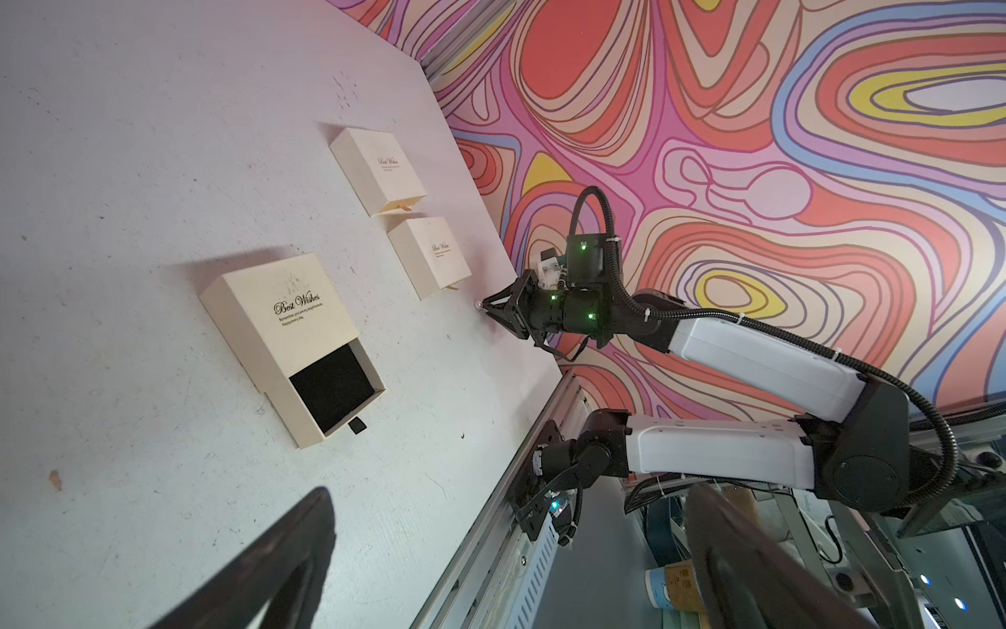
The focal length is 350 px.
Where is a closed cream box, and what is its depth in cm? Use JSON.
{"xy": [429, 256], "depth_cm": 44.7}
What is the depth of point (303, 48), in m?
0.452
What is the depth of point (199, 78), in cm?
31.5
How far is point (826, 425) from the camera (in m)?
0.385
